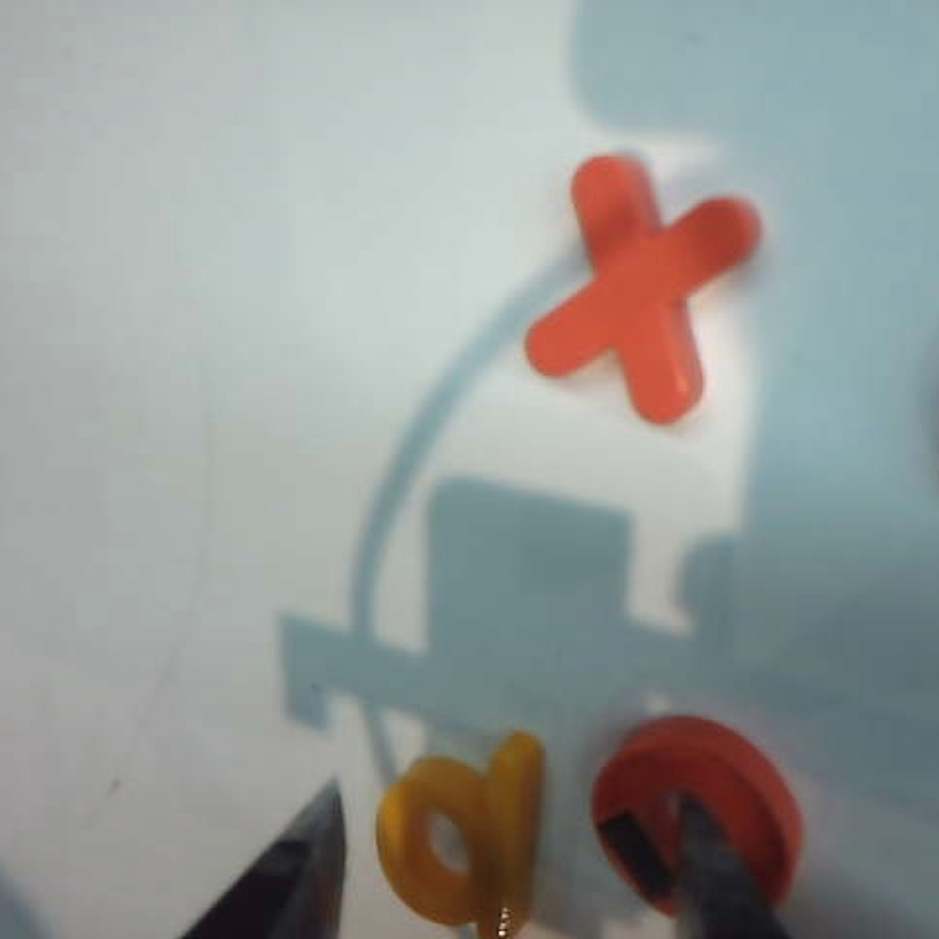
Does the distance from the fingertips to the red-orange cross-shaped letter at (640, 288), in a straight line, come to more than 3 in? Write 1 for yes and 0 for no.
0
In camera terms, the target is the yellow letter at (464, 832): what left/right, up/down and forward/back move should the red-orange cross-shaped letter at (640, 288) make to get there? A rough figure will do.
1 in left, then 3 in down, then 1 in forward.
